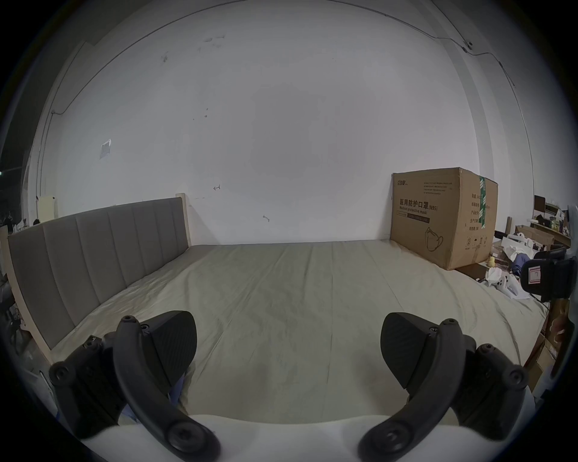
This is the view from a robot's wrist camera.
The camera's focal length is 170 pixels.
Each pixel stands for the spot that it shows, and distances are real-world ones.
I want to know how far the point at (x=411, y=259) is from the point at (x=154, y=290).
Answer: Estimated: 1203 millimetres.
i need the depth for the point at (x=348, y=162)
Answer: Its depth is about 1054 millimetres.
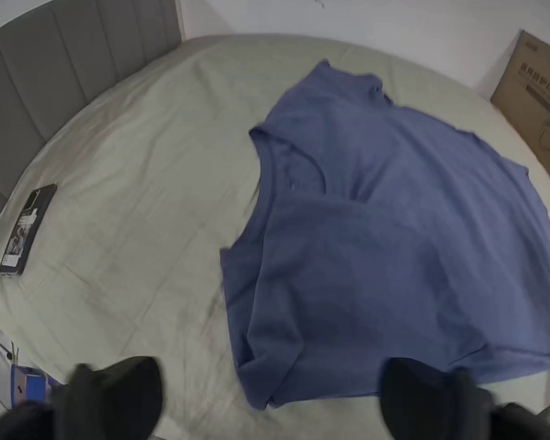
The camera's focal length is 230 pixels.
I want to know how far the point at (x=364, y=350) is from the point at (x=302, y=366).
Answer: Estimated: 49 millimetres.
i need the depth for the point at (x=251, y=335)
Answer: Its depth is about 148 millimetres.
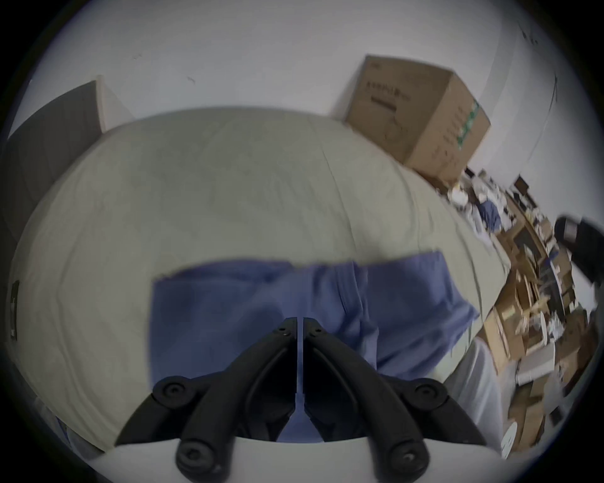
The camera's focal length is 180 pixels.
I want to know how far the point at (x=326, y=352) is from the point at (x=400, y=209).
Answer: Estimated: 378 millimetres.
i need the depth for the point at (x=326, y=352)
Answer: Its depth is about 70 millimetres.
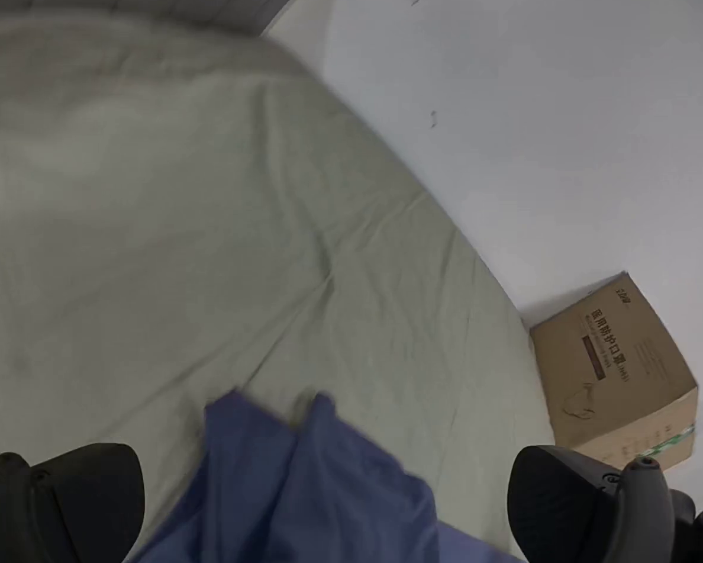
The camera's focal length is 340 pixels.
I want to know how far the point at (x=286, y=35) is from the point at (x=406, y=420).
Answer: Estimated: 1118 millimetres.
i need the depth for the point at (x=406, y=420)
Answer: Its depth is about 341 millimetres.
